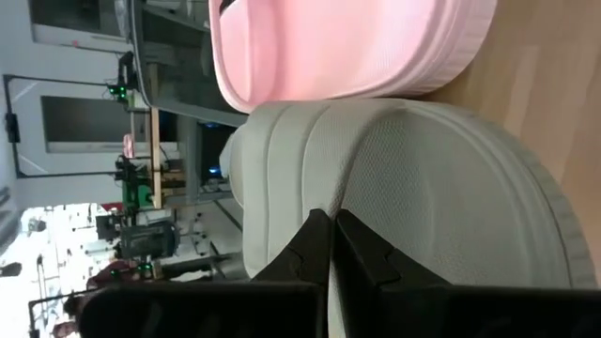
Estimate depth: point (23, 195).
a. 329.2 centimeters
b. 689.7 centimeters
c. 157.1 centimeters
a

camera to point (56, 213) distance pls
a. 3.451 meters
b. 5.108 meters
a

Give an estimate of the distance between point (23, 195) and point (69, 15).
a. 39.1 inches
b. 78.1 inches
b

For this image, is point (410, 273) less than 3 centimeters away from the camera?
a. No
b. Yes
a

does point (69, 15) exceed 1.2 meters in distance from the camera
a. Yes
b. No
a

